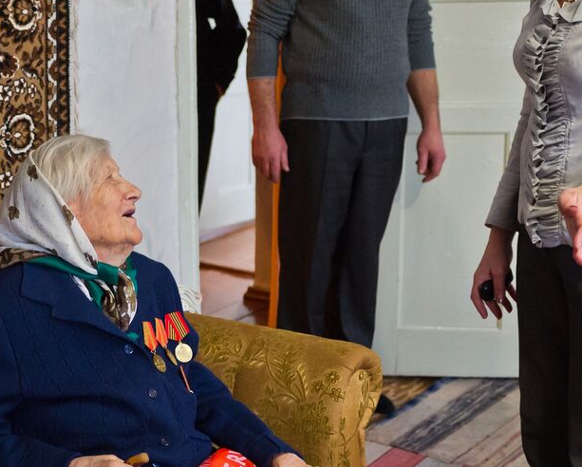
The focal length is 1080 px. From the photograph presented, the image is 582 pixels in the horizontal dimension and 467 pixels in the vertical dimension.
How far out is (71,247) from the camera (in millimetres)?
1607

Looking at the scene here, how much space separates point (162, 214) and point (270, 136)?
433 millimetres

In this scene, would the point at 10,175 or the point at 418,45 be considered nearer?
the point at 10,175

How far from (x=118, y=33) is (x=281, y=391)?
3.43 feet

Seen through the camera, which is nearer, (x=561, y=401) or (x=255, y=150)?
(x=561, y=401)

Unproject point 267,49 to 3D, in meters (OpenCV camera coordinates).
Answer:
(-0.07, -0.50, 2.97)

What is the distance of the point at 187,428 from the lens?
66.4 inches

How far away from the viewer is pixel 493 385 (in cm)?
342

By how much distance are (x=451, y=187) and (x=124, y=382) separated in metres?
1.93

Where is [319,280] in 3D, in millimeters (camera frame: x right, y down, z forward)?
(80, 133, 3050)

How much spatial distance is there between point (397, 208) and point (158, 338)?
1761 mm

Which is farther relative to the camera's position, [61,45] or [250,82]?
[250,82]

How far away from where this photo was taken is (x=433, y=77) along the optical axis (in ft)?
10.3

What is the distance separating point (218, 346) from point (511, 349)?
1676 millimetres

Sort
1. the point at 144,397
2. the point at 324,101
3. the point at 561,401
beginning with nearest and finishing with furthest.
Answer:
the point at 144,397 < the point at 561,401 < the point at 324,101

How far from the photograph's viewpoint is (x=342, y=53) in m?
2.92

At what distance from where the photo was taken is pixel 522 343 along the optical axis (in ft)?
6.51

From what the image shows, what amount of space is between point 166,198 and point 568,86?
4.04ft

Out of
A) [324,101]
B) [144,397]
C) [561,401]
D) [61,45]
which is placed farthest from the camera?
[324,101]

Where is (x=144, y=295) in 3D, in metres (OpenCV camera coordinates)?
(-0.23, 0.10, 1.73)

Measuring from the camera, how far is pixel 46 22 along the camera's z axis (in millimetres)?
2297

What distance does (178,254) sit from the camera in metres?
2.73

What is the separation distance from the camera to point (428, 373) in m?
3.47
